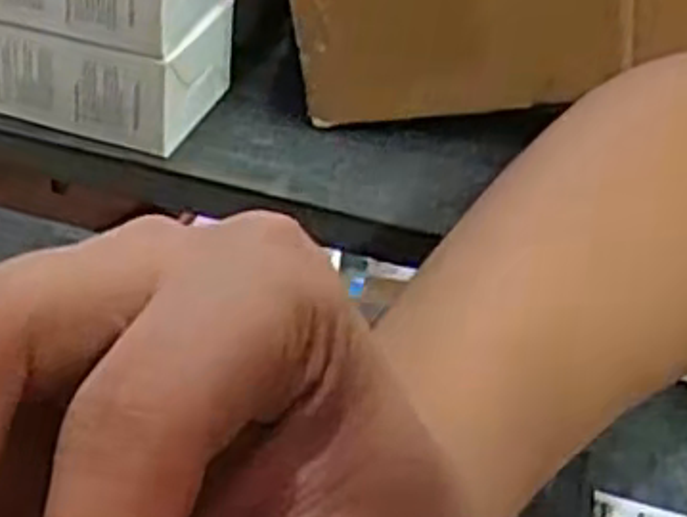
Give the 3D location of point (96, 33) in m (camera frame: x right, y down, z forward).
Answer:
(-0.093, -0.084, 0.415)

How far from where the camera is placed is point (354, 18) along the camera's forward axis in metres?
0.447

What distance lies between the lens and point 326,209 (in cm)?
42.2

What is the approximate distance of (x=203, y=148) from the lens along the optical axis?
446 mm

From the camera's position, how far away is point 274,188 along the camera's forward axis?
0.426 metres

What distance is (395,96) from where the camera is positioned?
47.2 centimetres

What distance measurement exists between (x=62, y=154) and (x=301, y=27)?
10.9 centimetres

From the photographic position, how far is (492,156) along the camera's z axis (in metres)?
0.457

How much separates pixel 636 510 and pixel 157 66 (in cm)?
23.3

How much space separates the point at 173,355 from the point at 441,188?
308 millimetres

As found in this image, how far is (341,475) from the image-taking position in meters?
0.174

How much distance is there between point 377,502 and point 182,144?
0.923 feet

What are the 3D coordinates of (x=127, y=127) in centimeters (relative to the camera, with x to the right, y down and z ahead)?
(-8.6, -5.2, 43.6)

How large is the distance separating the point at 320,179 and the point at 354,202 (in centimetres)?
1.8

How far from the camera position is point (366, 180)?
44.5cm

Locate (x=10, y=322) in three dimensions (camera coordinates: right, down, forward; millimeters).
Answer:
(-45, 9, 147)

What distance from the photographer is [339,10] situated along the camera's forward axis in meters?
0.445
